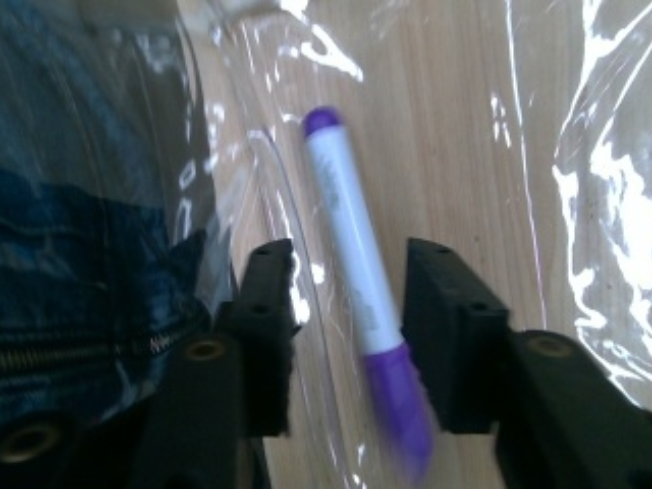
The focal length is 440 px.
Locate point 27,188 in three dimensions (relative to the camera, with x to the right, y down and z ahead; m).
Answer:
(-0.121, -0.023, 0.175)

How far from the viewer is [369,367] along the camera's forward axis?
17.1 cm

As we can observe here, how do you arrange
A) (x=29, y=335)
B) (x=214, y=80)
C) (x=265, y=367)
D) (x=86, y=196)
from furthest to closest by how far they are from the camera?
(x=86, y=196)
(x=214, y=80)
(x=29, y=335)
(x=265, y=367)

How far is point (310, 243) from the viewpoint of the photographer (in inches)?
7.02

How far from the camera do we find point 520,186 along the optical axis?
0.166m

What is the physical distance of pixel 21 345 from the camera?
149 millimetres

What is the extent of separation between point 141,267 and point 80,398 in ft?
0.208

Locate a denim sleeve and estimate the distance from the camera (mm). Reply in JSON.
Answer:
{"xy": [1, 204], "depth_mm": 162}

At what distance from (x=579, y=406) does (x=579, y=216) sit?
0.128 m

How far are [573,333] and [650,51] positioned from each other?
10.3cm

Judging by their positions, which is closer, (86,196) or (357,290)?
(357,290)

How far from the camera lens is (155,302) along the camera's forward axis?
20.8 centimetres

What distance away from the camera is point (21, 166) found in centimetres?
17.7

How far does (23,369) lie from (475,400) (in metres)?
0.149

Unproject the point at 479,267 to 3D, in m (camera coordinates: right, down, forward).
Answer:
(0.059, 0.009, 0.172)

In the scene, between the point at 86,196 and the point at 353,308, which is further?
the point at 86,196

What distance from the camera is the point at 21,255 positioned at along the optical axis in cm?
16.1

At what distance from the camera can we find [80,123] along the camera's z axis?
215 millimetres
